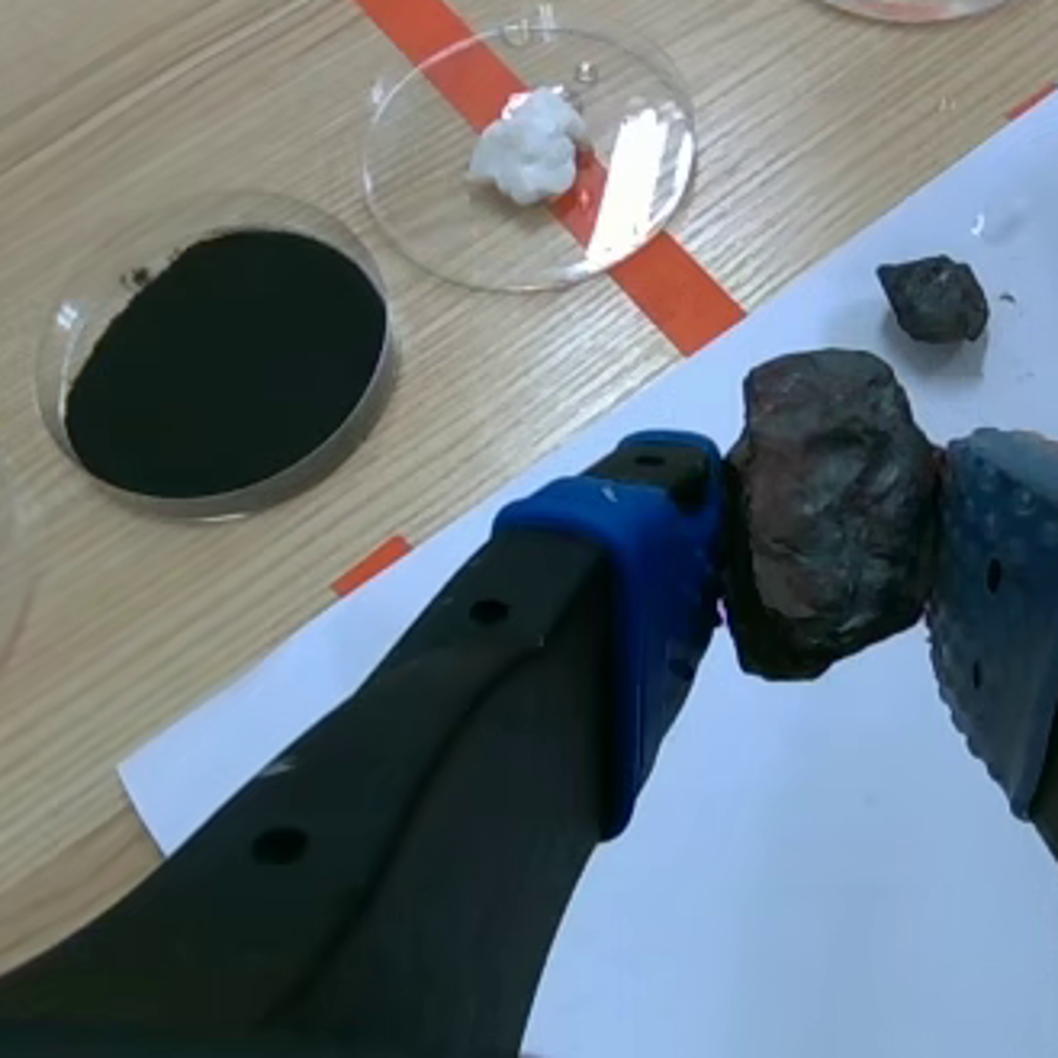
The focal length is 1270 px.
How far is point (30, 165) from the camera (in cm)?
34.7
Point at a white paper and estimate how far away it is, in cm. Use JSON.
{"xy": [828, 992], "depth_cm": 25.3}
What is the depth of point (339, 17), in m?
0.37
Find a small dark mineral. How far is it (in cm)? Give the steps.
Pixel: (837, 471)
Endpoints: (733, 512), (935, 517)
Size in the image = sqrt((935 - 733)**2 + (517 - 512)**2) = 202 px
Real size ~ 2.3 cm
Distance = focal length * real size / size in the image = 1270 * 2.3 / 202 = 14.5 cm
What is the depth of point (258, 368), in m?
0.31
